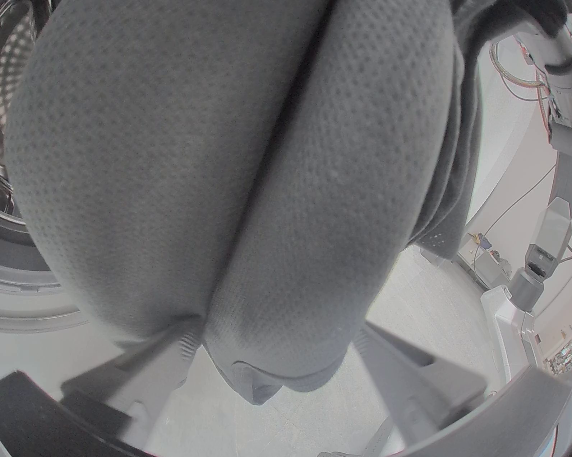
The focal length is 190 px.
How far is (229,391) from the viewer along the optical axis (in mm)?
321

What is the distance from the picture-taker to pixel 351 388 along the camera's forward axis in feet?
1.419

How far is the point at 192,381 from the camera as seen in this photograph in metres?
0.302

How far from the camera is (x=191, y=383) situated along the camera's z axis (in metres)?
0.298

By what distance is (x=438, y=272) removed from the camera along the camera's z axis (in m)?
1.397

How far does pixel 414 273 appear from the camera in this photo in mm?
1159

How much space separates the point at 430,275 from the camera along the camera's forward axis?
1.268m

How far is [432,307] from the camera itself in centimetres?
92.7
